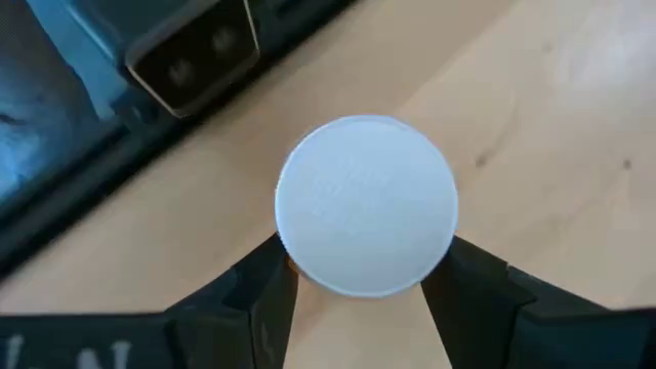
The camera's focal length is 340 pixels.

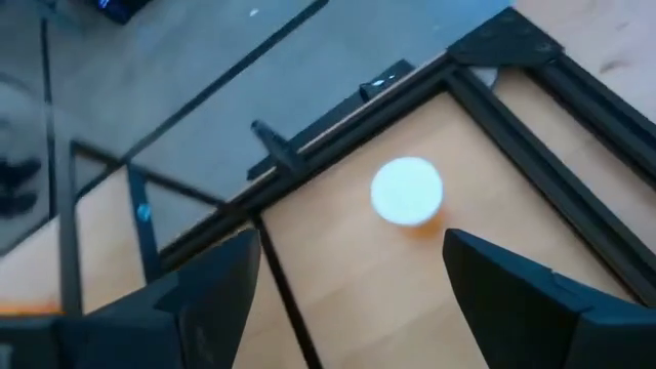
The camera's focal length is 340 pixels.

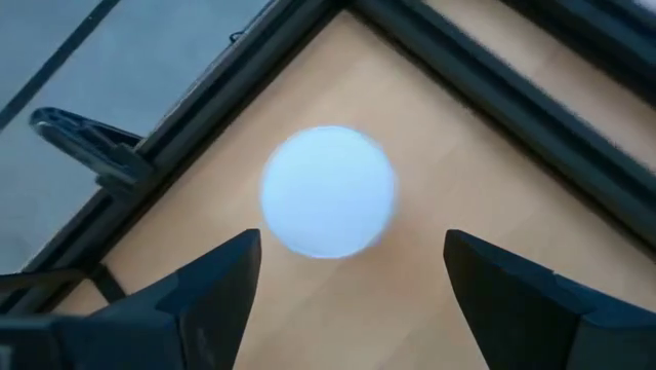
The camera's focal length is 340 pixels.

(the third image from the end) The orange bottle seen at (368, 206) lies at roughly 8.1 cm from the camera.
